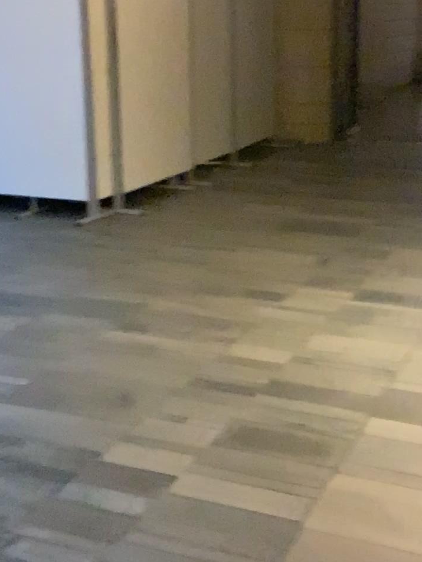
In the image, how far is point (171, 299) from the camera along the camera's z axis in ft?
15.7

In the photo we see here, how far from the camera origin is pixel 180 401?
3.63 m

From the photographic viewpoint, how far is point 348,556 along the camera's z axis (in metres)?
2.64

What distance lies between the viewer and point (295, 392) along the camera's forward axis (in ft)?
12.1

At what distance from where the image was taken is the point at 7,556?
2645 mm

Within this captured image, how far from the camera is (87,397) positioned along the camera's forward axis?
3670 mm

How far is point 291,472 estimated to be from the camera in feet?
10.1
